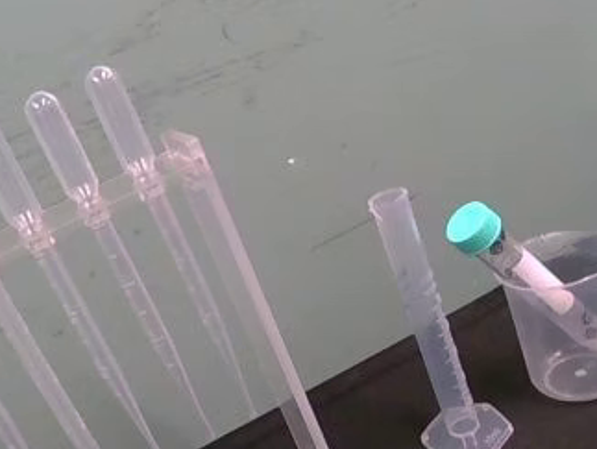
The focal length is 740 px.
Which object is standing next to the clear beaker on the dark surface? The graduated cylinder.
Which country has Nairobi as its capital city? Nairobi is the capital city of Kenya.
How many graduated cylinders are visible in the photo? There is one graduated cylinder visible.
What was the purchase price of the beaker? The price of the beaker cannot be determined from the photo.
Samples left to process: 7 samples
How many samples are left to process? There are 7 samples left to process.
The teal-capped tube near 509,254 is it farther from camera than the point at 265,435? Nope.
